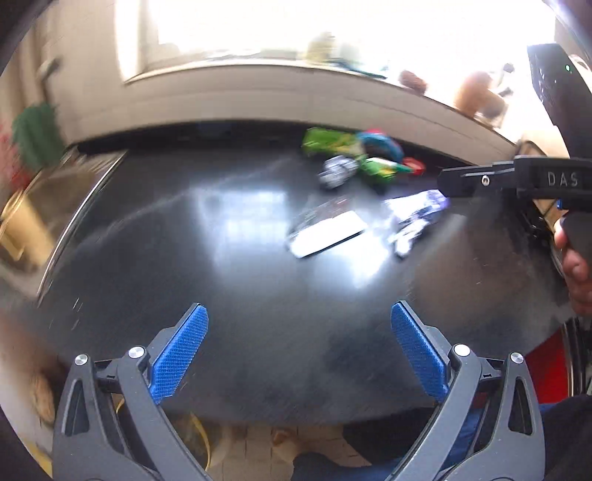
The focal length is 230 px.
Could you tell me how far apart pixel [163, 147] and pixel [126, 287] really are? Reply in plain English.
The direct distance between pixel [163, 147] and pixel [126, 287] works out to 0.356 m.
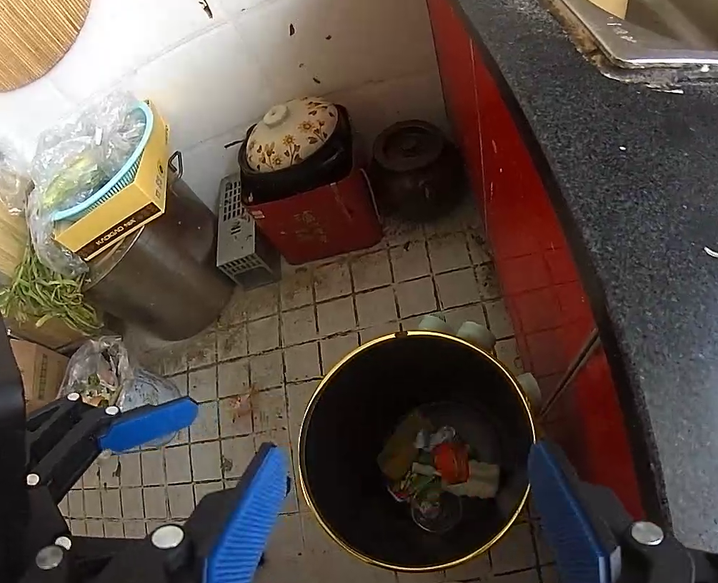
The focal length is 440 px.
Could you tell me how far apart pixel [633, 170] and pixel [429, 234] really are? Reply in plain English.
The direct distance between pixel [633, 170] and pixel [429, 234] works out to 0.930 m.
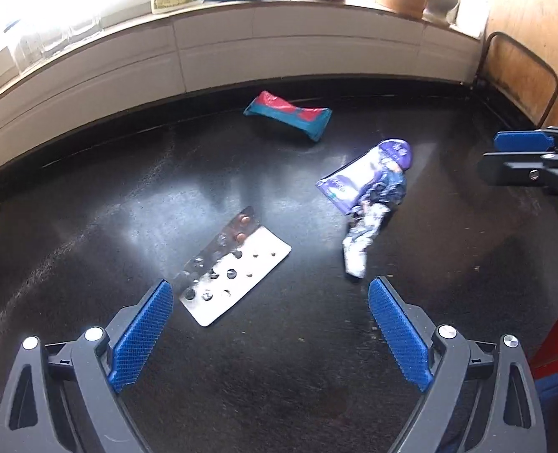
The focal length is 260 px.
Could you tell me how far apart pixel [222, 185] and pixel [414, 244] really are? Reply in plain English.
The direct distance between pixel [222, 185] and pixel [414, 244] works out to 0.230 m.
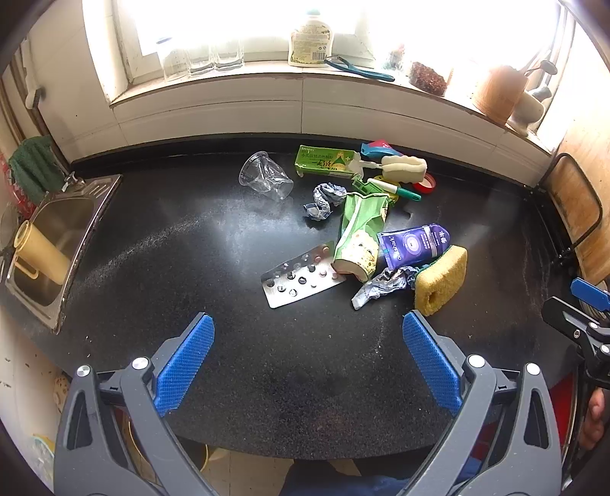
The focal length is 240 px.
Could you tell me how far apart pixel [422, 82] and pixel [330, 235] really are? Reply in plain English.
The direct distance between pixel [422, 82] and pixel [330, 235] works out to 0.342 m.
